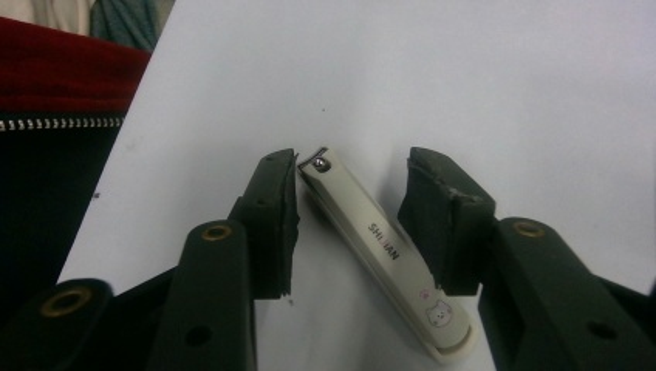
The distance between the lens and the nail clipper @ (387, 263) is 8.9 cm.
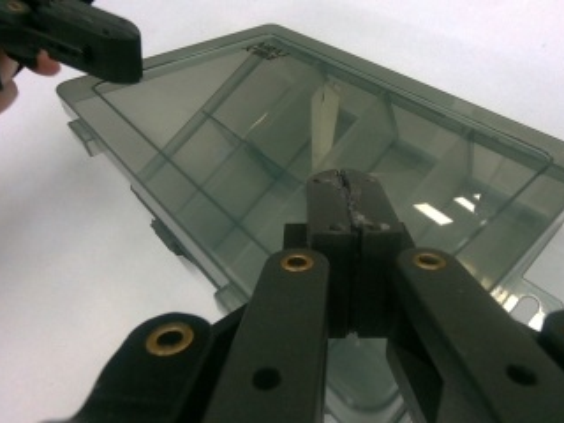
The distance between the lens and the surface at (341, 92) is 22.0 cm.
